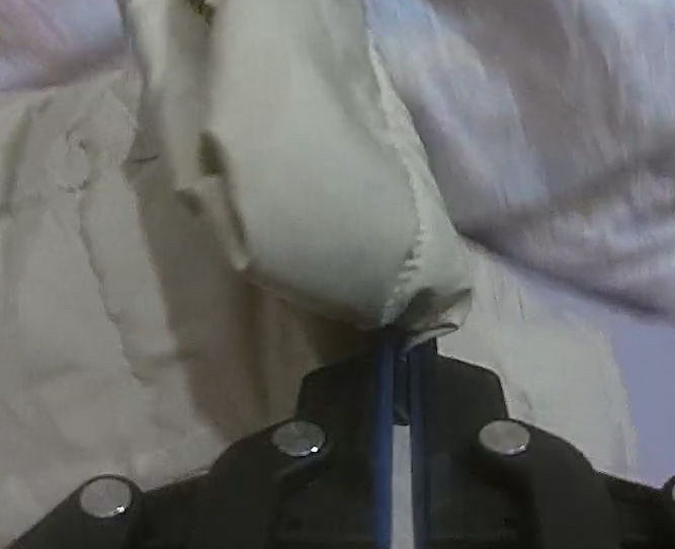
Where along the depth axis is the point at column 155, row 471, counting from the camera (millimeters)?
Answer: 280 mm
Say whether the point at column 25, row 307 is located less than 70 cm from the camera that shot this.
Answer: yes
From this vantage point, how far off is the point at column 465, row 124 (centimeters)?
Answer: 43.5 cm
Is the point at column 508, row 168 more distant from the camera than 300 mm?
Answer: yes
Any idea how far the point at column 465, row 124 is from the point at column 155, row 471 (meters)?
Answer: 0.312 m
